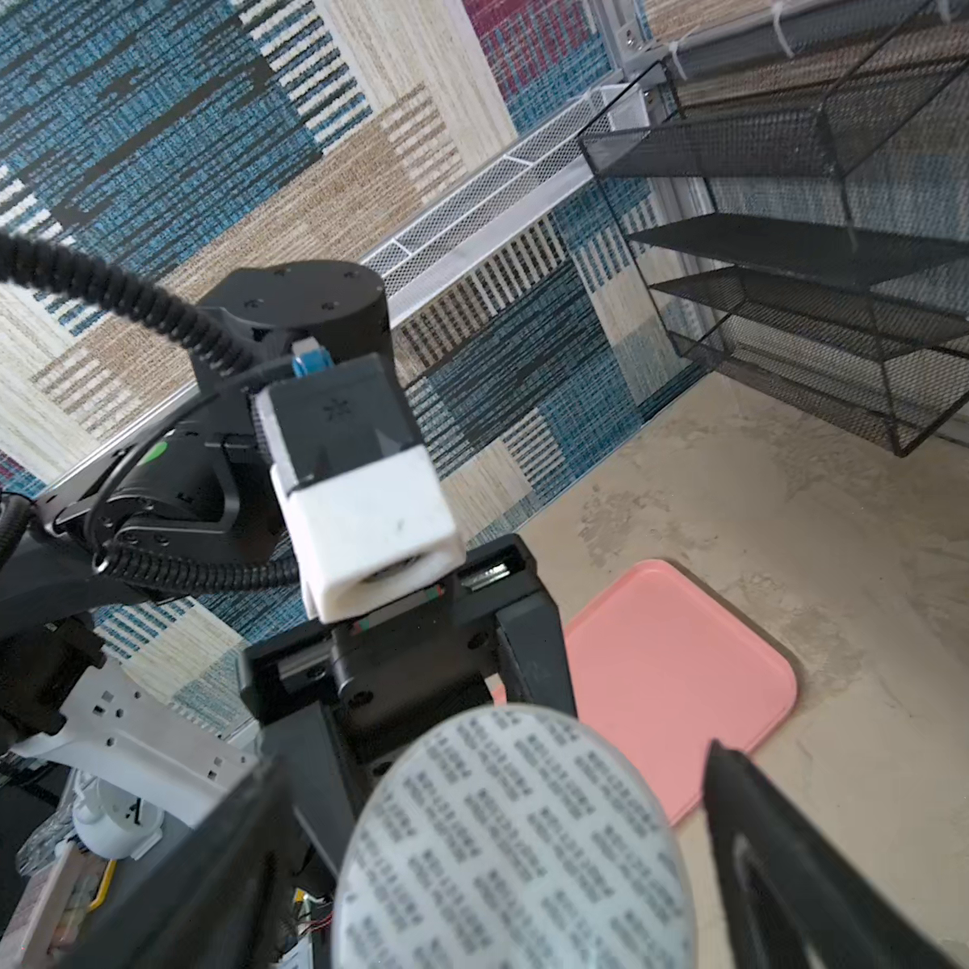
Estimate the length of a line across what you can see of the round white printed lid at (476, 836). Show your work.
True size ~ 5.0 cm
Edge pixels: (352, 836), (673, 836)
Size in the image = 673 - 352 = 321 px
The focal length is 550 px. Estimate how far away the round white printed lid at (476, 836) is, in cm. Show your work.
Distance = focal length * true size / size in the image = 550 * 5.0 / 321 = 8.6 cm
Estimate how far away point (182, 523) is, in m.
0.248
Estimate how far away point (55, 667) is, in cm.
37.9
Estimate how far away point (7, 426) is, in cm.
59.7
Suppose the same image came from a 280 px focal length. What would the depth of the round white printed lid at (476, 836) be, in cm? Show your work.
Distance = focal length * true size / size in the image = 280 * 5.0 / 321 = 4.4 cm
